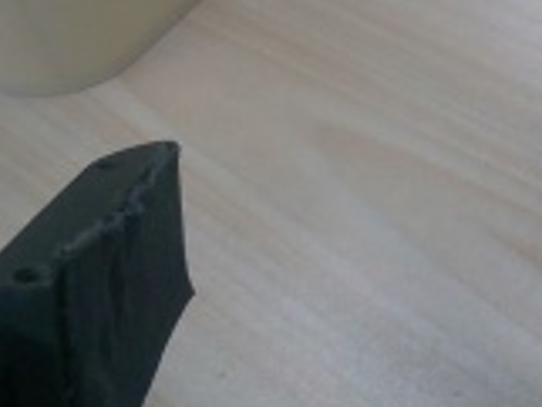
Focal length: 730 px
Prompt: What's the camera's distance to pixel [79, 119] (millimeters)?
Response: 177 millimeters.

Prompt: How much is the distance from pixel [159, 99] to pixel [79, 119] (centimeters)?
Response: Best guess: 1.9 centimeters.

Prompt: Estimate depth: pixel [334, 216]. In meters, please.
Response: Its depth is about 0.159 meters.

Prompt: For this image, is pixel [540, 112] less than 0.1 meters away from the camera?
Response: No.

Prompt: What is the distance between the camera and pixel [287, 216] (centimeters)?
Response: I'd say 16.0 centimeters.

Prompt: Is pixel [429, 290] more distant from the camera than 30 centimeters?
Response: No.

